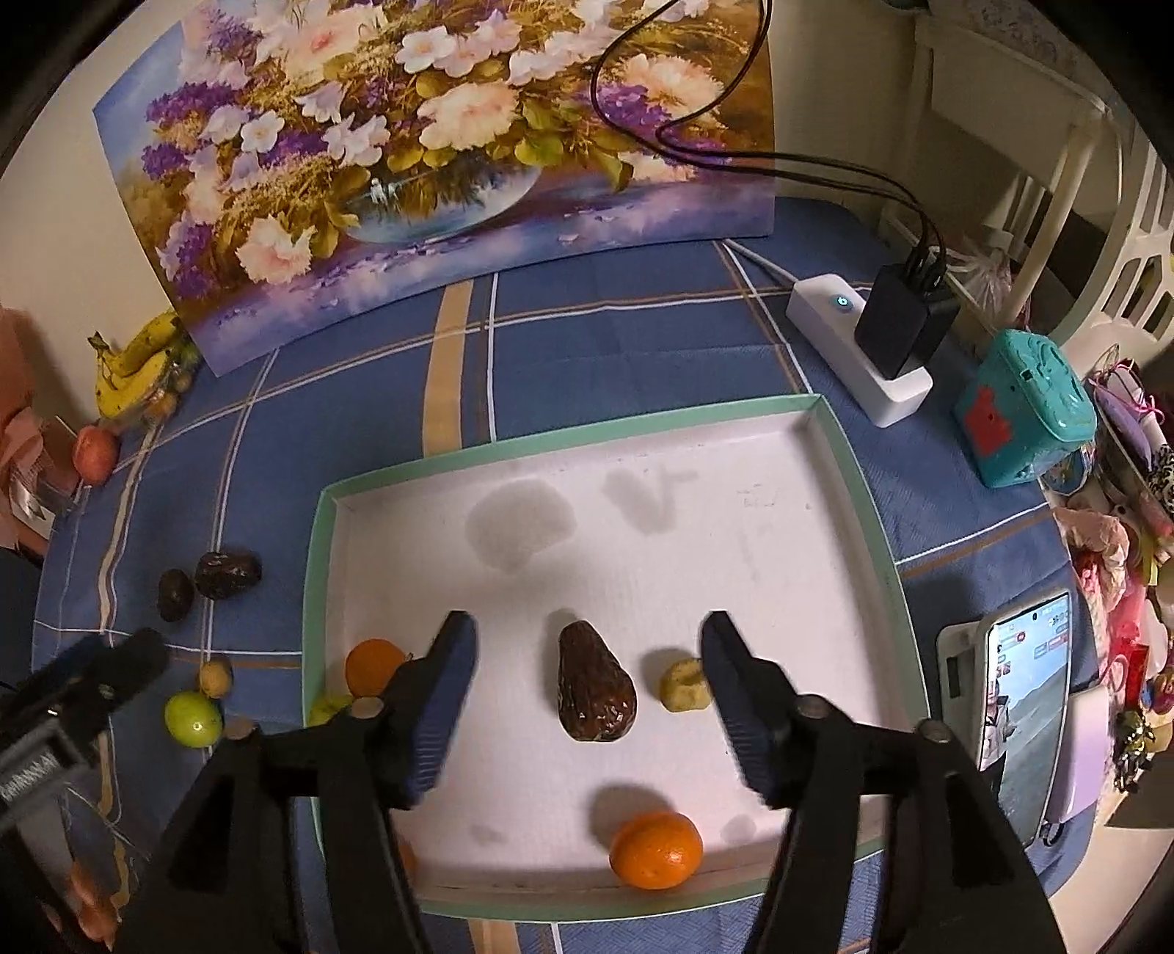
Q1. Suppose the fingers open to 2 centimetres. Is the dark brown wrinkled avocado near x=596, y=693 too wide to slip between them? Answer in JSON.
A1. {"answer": true}

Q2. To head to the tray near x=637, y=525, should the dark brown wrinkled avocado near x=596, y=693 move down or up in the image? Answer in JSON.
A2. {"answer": "up"}

